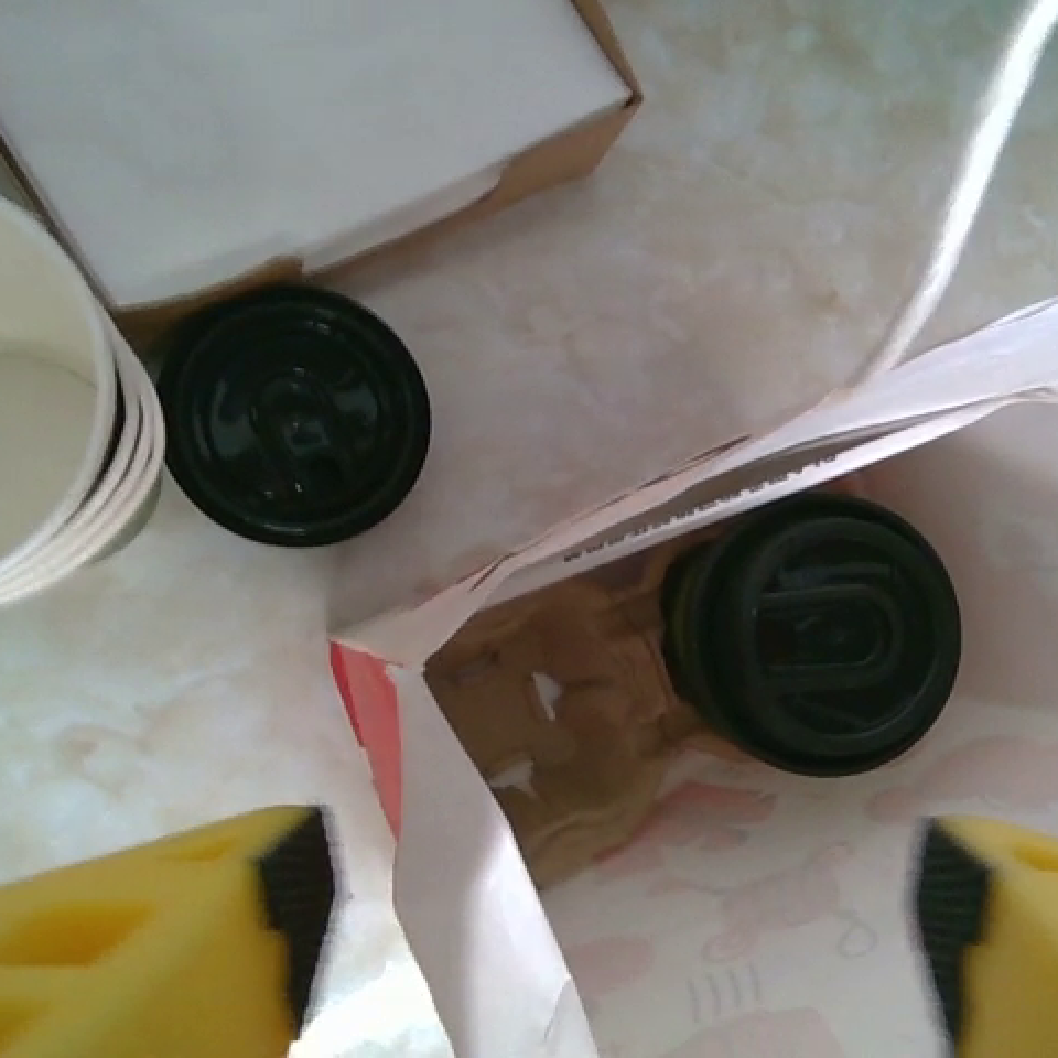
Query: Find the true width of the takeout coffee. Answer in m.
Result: About 0.090 m.
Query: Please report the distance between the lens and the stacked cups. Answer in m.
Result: About 0.254 m.
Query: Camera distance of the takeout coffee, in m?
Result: About 0.264 m.
